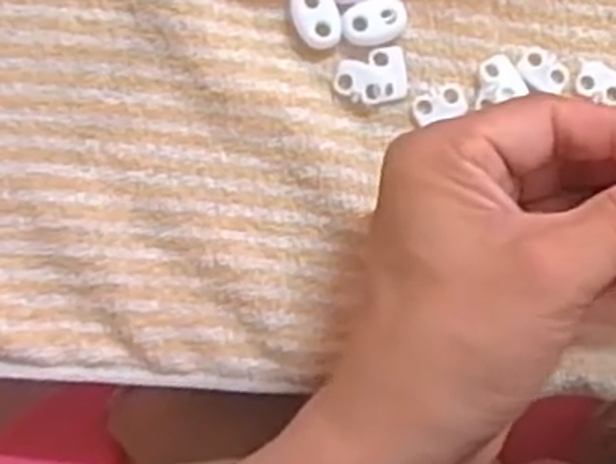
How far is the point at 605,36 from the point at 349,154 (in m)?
0.101

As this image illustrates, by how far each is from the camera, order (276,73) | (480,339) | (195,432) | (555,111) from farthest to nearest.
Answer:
(195,432)
(276,73)
(555,111)
(480,339)

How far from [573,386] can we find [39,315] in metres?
0.181

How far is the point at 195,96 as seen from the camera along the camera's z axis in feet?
1.073

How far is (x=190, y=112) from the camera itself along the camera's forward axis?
1.077 feet

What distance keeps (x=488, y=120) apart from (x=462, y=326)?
2.55 inches

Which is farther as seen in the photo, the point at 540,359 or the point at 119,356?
the point at 119,356

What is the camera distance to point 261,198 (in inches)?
13.05

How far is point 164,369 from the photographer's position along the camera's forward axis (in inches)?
13.04

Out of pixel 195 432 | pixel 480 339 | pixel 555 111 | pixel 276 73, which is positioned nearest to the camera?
pixel 480 339

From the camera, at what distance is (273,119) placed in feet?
1.066

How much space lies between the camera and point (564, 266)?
0.251m

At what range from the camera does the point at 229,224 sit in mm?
331

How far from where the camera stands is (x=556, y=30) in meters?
0.330

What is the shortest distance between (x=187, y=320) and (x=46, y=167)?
0.069m

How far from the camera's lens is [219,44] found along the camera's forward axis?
0.326m

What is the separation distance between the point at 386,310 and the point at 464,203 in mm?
37

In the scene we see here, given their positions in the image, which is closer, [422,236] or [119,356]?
[422,236]

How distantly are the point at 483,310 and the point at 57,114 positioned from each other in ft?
0.538

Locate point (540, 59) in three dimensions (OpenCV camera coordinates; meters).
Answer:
(0.081, -0.060, 0.328)

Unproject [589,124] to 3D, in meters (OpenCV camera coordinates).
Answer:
(0.082, -0.031, 0.274)

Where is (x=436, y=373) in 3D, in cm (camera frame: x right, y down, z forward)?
(3.3, 3.6, 24.9)

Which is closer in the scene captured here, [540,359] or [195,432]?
[540,359]
